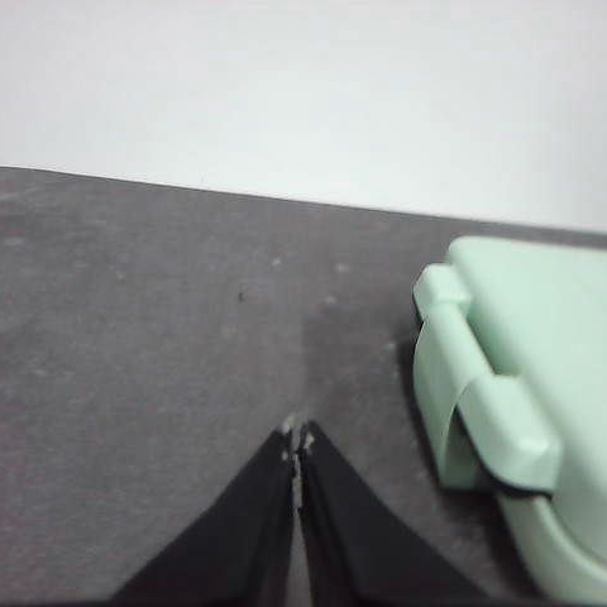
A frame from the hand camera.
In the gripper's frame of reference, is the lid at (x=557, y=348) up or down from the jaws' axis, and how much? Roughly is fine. 2 inches down
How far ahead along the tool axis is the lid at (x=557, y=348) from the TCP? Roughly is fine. 6 inches
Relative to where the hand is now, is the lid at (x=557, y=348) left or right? right
